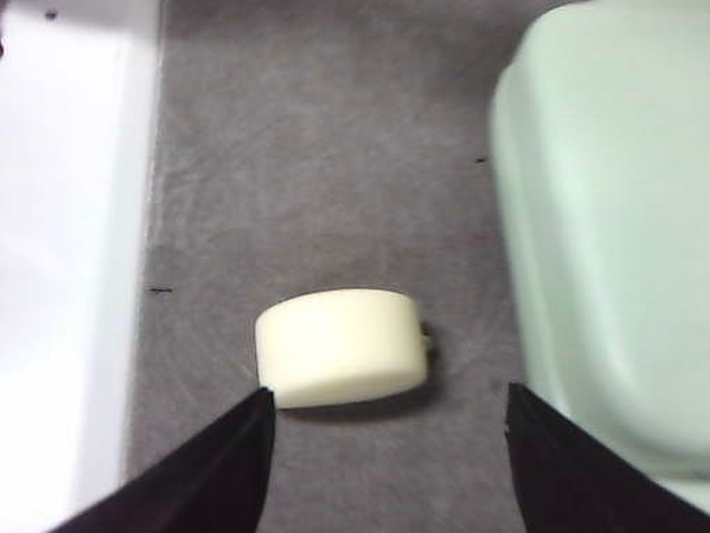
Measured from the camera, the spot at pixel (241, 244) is 0.27 meters away.
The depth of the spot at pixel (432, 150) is 0.30 meters.
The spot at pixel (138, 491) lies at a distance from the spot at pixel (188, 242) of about 0.20 meters.
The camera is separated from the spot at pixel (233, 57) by 0.31 meters.
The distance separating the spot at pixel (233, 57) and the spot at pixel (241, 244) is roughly 0.10 meters.
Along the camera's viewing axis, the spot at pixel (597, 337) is 0.17 meters out.
